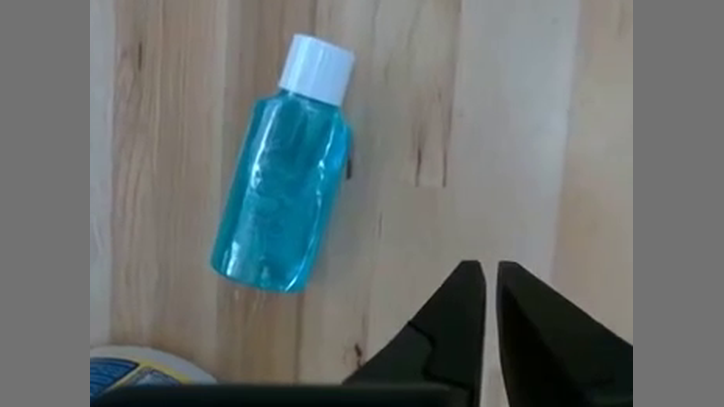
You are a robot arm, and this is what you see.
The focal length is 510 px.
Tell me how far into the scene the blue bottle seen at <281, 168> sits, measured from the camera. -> roughly 0.183 meters
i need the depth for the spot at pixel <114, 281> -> roughly 0.220 meters
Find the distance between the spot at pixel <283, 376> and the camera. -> roughly 0.212 meters
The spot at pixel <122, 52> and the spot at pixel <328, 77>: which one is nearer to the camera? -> the spot at pixel <328, 77>
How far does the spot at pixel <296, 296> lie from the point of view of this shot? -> roughly 0.207 meters
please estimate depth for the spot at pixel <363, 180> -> roughly 0.197 meters
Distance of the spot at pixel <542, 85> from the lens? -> roughly 0.181 meters
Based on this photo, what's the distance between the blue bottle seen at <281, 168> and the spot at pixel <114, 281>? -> roughly 0.091 meters
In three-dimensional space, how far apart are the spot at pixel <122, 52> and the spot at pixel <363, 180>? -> roughly 0.105 meters
